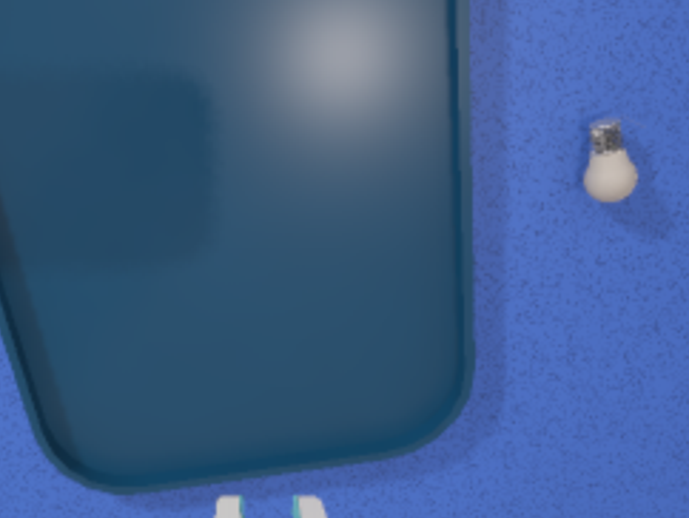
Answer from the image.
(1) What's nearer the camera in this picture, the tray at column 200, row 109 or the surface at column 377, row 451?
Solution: The tray at column 200, row 109
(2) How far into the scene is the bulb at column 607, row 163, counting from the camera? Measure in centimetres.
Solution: Approximately 33.6 centimetres
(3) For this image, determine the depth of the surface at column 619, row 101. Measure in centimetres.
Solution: Approximately 34.4 centimetres
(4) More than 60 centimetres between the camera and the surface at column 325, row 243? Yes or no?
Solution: No
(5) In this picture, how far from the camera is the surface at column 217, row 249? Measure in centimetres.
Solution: Approximately 33.1 centimetres
